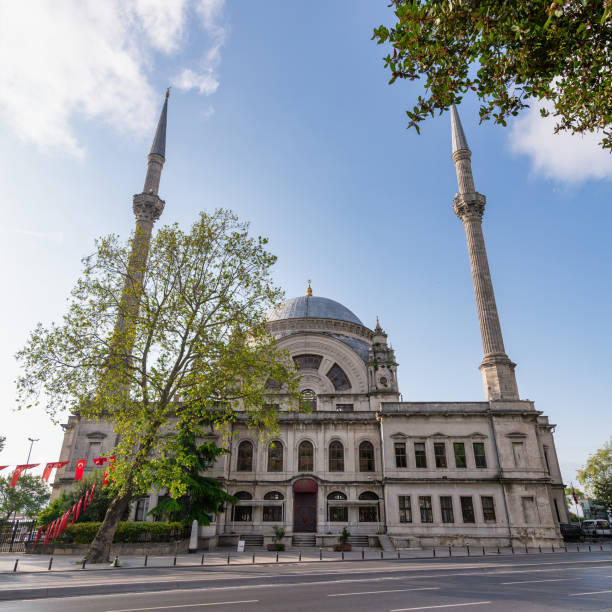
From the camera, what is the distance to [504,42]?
7.61 m

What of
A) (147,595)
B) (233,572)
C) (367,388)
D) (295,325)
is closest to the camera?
(147,595)

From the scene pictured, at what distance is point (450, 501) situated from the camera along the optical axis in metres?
27.9

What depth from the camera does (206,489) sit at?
23.5m

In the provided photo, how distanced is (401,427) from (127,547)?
18323 mm

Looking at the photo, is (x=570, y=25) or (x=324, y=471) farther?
(x=324, y=471)

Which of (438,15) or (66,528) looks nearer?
(438,15)

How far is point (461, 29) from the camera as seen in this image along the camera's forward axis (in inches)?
295

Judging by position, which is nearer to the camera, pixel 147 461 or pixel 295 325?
pixel 147 461

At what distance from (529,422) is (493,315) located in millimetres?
8697

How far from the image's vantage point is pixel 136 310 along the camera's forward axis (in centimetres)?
1955

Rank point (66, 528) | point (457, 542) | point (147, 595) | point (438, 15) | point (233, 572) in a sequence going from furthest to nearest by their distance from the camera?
1. point (457, 542)
2. point (66, 528)
3. point (233, 572)
4. point (147, 595)
5. point (438, 15)

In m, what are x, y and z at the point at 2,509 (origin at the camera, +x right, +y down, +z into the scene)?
(-37.39, 25.07, 52.03)

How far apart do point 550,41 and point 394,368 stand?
98.6ft

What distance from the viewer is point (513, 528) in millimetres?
26766

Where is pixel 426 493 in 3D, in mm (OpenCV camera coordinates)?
(8020, 12479, 28109)

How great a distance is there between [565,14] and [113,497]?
27.0m

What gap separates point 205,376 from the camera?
59.6 feet

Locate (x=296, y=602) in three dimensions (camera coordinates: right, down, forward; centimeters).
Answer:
(-21, 654, 931)

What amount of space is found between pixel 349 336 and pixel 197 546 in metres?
23.6

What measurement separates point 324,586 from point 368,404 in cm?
2334

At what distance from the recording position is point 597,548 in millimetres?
26797

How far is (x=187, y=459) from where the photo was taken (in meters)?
17.0
